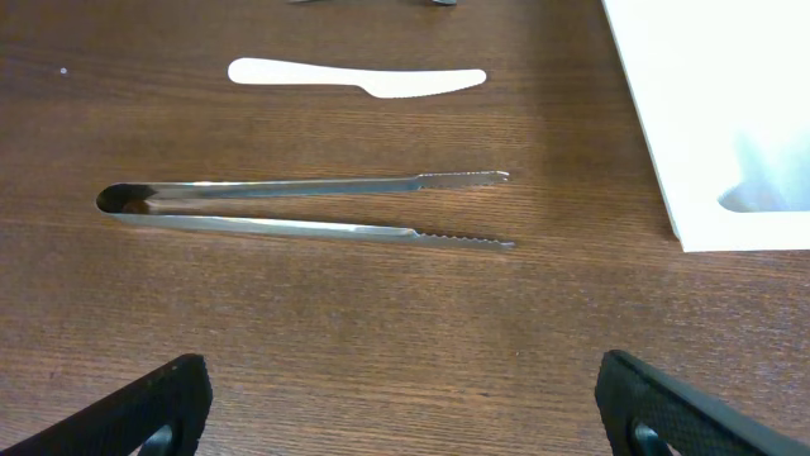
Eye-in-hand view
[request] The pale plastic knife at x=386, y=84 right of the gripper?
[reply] no
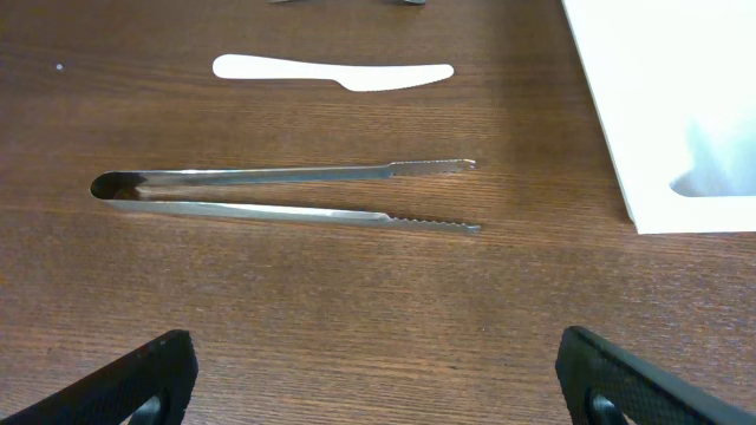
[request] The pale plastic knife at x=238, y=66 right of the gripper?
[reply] no
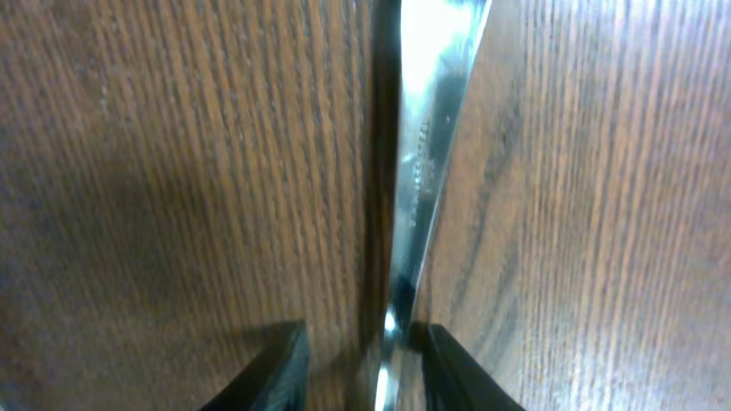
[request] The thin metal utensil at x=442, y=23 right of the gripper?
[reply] yes
